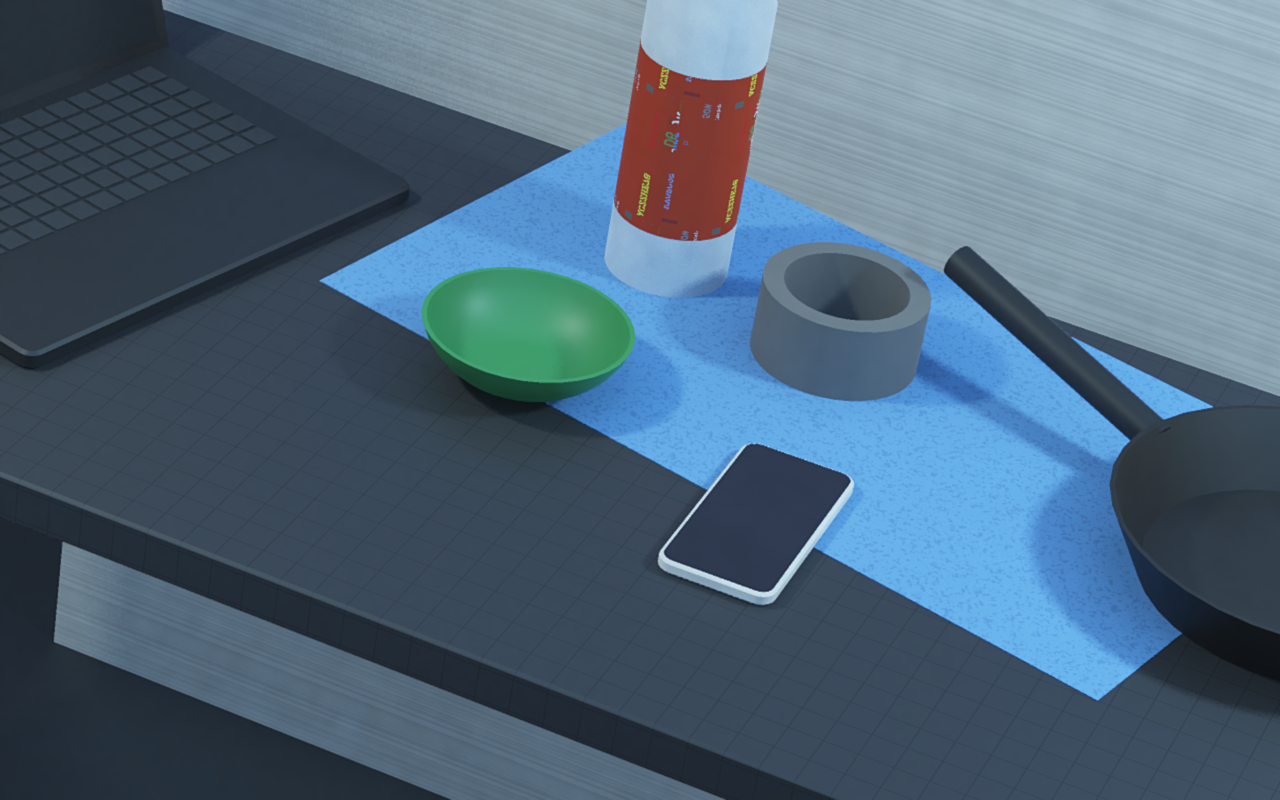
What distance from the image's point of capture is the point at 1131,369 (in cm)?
247.9

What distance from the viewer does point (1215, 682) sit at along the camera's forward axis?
2.21 m

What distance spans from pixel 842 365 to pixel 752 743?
1.141 ft

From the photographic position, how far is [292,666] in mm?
3372

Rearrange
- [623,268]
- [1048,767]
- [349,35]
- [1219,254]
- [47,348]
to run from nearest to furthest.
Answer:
1. [1048,767]
2. [47,348]
3. [623,268]
4. [1219,254]
5. [349,35]

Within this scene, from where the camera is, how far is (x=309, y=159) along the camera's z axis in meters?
2.52

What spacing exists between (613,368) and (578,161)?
300 millimetres

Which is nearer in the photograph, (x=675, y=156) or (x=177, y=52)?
(x=675, y=156)

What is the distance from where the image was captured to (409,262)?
2.46m

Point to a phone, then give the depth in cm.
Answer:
[756, 524], 226.2 cm

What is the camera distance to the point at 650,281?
8.090ft

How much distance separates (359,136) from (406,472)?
37.7cm

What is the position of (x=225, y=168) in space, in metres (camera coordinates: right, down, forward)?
(-0.253, -0.141, 2.498)

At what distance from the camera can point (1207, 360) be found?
289.7 cm

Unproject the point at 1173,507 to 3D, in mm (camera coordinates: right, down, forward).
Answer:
(306, 62, 2348)

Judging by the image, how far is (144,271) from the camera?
238.3 cm

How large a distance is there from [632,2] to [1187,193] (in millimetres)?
427

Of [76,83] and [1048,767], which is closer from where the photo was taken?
[1048,767]
